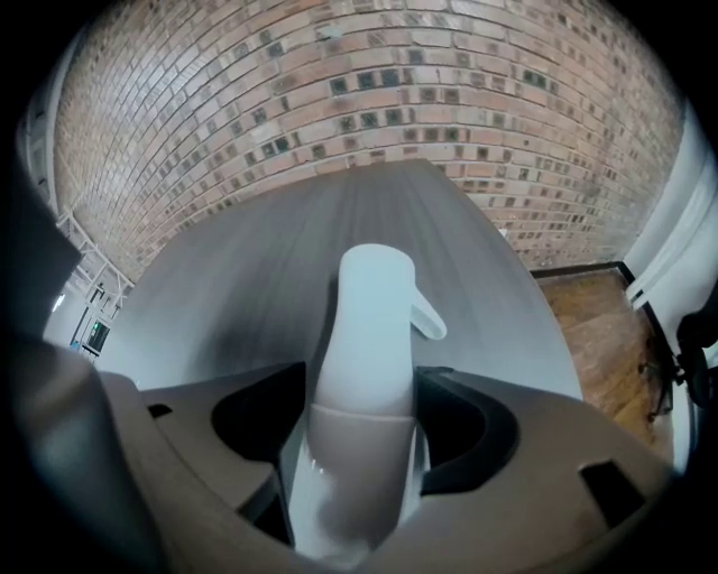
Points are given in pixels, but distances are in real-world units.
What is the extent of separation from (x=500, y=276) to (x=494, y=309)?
4.4 centimetres

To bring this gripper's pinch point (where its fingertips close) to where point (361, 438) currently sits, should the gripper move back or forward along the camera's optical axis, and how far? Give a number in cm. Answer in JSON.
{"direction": "back", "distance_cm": 5.0}

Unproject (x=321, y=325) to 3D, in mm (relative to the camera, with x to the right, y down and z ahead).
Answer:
(-34, 40, 147)

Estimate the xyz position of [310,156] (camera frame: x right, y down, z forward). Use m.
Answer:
(-0.167, -0.426, 0.484)

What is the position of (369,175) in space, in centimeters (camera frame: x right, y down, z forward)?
(2.5, -26.1, 37.5)

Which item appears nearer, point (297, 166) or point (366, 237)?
point (366, 237)

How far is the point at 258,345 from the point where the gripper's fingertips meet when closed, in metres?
0.099

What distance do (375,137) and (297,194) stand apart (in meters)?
0.314

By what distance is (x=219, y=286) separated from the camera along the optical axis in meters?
0.217

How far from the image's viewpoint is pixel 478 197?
553 millimetres

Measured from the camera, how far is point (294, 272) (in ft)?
0.650

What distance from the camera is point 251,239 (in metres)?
0.285

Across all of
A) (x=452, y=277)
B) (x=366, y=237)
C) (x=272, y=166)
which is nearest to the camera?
(x=452, y=277)

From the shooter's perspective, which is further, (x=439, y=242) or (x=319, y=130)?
(x=319, y=130)

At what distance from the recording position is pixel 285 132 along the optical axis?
1.362ft

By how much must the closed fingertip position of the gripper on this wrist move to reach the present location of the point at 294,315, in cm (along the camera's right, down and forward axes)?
(-5.7, -1.9, 5.3)

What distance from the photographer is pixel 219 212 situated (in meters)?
0.525

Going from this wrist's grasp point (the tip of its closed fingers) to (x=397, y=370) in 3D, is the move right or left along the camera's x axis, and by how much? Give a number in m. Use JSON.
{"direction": "right", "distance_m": 0.025}

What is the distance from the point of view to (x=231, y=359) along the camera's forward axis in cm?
13.8

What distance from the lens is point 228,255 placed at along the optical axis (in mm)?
271

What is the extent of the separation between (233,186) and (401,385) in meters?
0.846

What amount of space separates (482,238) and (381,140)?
47.9 cm

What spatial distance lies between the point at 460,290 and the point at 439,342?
0.056 meters

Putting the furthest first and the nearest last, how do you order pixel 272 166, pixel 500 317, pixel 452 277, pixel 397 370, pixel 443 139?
pixel 272 166
pixel 443 139
pixel 452 277
pixel 500 317
pixel 397 370

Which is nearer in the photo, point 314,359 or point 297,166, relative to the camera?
point 314,359

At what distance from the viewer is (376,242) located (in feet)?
0.673

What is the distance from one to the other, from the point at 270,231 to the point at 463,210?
328 millimetres
